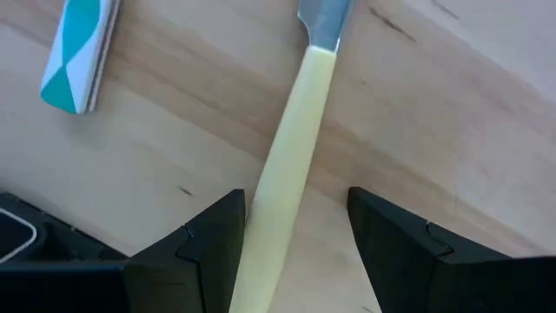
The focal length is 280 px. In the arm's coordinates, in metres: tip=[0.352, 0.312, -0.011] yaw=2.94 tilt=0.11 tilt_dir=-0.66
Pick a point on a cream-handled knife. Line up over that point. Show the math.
Cream-handled knife: at (291, 165)
Going straight down, the gripper lands at: (303, 202)
Offset right in the picture ≈ -0.005 m
Offset up in the picture ≈ 0.019 m
Picture right, in the arm's axes = (cos(yaw), sin(yaw)) = (cos(2.94), sin(2.94)) = (-0.980, 0.200)
Picture up, in the arm's axes = (-sin(yaw), cos(yaw)) = (-0.200, -0.980)
Move = offset right · picture right + offset up · picture up = -0.005 · (-0.980, 0.200) + 0.019 · (-0.200, -0.980) = (0.001, -0.020) m
Target = tip + move = (0.352, 0.312) + (0.001, -0.020) = (0.353, 0.292) m
Distance to move = √(0.001² + (-0.020)²) = 0.02002 m
Lined up before moving (within 0.02 m)? 0.02002 ≥ 0.02, so no
